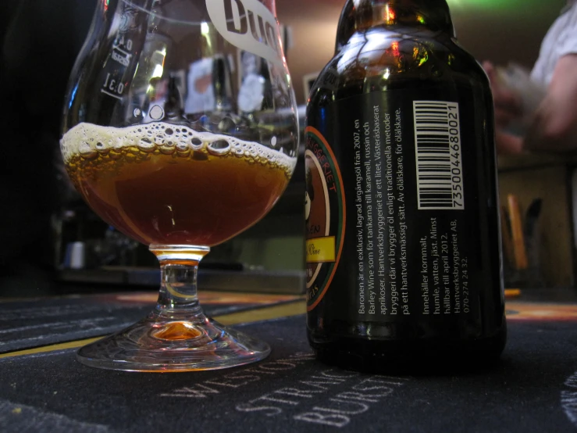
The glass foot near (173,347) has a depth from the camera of 0.282 m.
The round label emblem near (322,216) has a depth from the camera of 0.279 m.
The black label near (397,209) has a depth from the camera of 0.260 m.
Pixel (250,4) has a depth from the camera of 0.312 m.
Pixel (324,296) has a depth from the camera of 0.274 m.
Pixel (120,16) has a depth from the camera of 0.307 m.
